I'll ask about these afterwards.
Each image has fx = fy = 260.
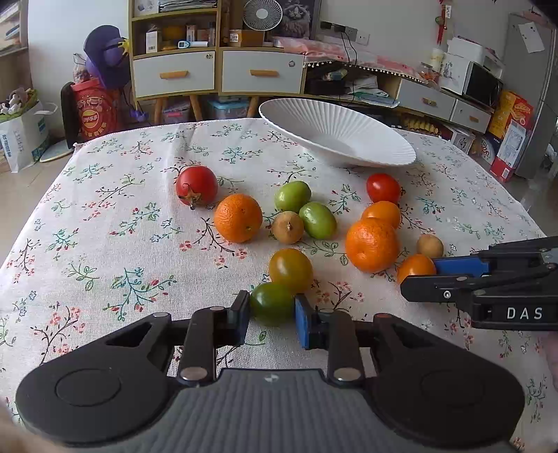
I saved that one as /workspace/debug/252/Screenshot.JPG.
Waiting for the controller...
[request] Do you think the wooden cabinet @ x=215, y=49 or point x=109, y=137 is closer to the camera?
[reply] point x=109, y=137
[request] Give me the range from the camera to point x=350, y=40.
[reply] 108.4 centimeters
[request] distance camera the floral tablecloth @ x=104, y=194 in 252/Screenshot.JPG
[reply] 23.6 centimeters
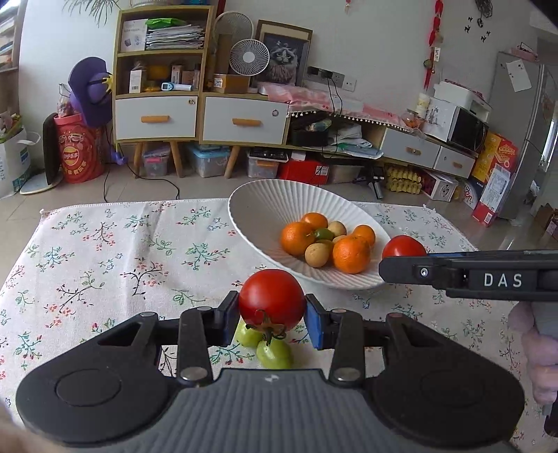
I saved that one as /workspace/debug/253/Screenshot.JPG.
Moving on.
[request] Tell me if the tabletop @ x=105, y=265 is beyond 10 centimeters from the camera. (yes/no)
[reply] yes
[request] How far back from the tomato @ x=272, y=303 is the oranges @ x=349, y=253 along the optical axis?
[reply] 11.8 centimeters
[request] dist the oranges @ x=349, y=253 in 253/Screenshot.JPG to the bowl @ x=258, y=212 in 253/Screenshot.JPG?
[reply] 12.3 centimeters
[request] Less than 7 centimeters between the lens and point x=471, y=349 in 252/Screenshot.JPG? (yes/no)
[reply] no
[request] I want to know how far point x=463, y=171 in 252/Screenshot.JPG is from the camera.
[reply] 36.1 centimeters
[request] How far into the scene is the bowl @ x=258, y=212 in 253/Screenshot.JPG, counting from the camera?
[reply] 31.4 centimeters
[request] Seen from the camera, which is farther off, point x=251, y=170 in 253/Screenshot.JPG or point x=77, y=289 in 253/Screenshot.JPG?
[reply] point x=251, y=170 in 253/Screenshot.JPG
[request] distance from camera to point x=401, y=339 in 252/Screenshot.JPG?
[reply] 7.8 centimeters
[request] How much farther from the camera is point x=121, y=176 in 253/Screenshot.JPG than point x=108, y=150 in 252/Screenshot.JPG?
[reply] 75.8 centimeters
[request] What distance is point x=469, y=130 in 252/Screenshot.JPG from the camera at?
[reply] 130.5 centimeters
